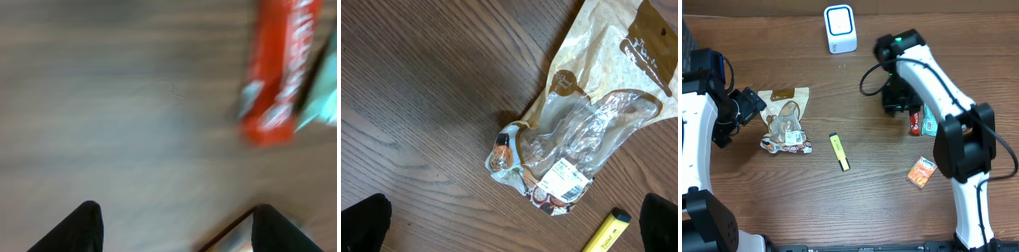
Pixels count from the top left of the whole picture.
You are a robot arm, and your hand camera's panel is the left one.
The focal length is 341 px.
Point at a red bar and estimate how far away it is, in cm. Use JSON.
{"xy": [289, 25], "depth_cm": 14.5}
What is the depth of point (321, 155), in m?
0.208
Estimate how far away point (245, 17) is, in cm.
15.0
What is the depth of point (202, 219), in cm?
22.5
